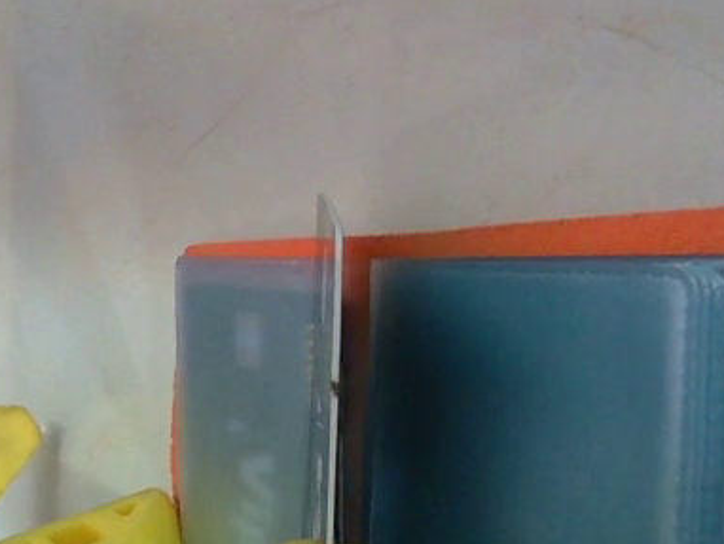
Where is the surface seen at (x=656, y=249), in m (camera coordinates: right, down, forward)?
(0.036, -0.003, 0.093)

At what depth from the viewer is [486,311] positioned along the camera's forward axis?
10.0cm

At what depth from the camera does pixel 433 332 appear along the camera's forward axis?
0.108m

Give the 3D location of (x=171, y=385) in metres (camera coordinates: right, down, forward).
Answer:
(-0.049, 0.029, 0.187)

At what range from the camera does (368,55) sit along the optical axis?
0.455 ft

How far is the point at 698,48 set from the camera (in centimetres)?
9.5

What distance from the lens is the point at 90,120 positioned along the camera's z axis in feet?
0.747

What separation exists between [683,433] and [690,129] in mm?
39

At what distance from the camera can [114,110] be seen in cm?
21.4

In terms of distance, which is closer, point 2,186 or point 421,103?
point 421,103

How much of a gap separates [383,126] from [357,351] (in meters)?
0.041

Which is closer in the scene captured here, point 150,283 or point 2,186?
point 150,283

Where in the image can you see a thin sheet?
(328, 393)

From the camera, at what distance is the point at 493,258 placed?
10.4cm

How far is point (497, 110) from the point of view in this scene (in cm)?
11.7

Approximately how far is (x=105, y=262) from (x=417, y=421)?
0.138 meters

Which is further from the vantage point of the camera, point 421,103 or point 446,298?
point 421,103

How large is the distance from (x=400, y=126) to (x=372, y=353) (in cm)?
4.1
